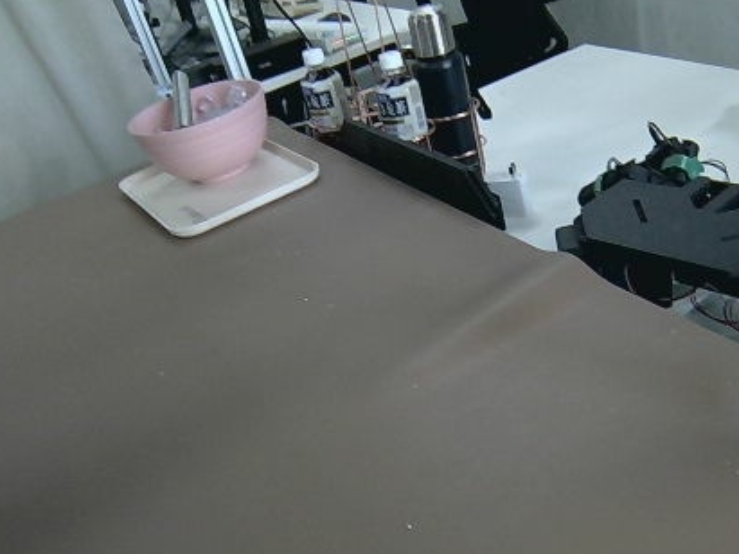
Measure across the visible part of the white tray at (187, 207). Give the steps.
Actual span ≈ 25.7 cm
Opposite edges: (142, 207), (317, 169)
Span in the image = sqrt((317 - 142)^2 + (207 - 169)^2) = 179 px
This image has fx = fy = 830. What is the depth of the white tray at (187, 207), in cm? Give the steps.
Depth = focal length * actual span / span in the image = 830 * 25.7 / 179 = 119.2 cm
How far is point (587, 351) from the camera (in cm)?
69.0
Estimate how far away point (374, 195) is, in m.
1.048
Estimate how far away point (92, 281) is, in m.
1.022
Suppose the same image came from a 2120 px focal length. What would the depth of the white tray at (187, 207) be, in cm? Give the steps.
Depth = focal length * actual span / span in the image = 2120 * 25.7 / 179 = 304.4 cm
